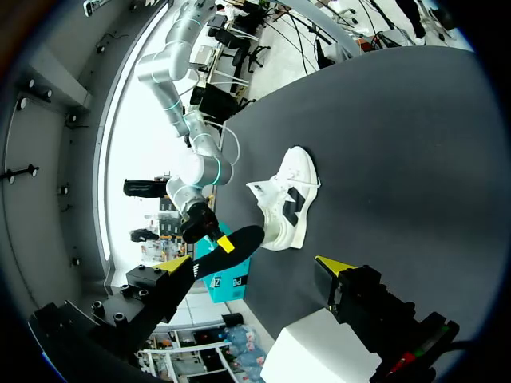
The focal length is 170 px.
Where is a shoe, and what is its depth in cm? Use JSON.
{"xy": [286, 195], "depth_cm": 41.3}
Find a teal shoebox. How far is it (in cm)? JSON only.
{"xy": [226, 285], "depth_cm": 66.5}
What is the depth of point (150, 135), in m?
2.711
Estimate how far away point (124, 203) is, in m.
2.697
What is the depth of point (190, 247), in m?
3.526
